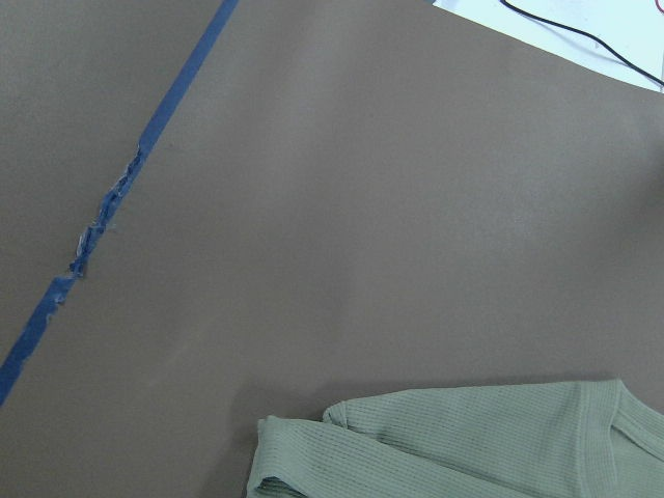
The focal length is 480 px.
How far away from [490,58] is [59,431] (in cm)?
36.2

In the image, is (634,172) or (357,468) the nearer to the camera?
(357,468)

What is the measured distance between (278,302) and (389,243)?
7.7 cm

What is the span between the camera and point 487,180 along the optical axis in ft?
1.057

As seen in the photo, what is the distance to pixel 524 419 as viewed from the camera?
26.9 cm

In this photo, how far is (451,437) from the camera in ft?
0.850

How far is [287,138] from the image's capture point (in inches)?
12.12

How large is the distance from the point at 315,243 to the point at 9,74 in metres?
0.214

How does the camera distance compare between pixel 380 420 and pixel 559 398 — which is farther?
pixel 559 398

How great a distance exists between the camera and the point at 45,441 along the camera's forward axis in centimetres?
22.9

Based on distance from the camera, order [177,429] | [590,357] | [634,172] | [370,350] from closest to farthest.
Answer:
[177,429] < [370,350] < [590,357] < [634,172]

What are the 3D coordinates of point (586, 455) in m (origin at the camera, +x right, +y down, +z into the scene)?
(0.141, 0.113, 0.267)

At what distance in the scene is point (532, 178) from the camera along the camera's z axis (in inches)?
12.93

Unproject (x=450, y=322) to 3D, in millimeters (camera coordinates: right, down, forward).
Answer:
(69, 41, 283)

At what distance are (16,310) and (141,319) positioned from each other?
6.2 centimetres

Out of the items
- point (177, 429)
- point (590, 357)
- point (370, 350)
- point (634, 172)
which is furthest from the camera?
point (634, 172)

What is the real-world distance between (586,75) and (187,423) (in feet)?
1.215

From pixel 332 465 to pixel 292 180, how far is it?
164 millimetres

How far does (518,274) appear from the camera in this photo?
30.1 centimetres

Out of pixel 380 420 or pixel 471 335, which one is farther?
pixel 471 335

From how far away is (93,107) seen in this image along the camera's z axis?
11.56 inches

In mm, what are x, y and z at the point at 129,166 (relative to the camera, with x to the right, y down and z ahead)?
(-119, -50, 284)

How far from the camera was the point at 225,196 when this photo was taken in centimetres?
28.7
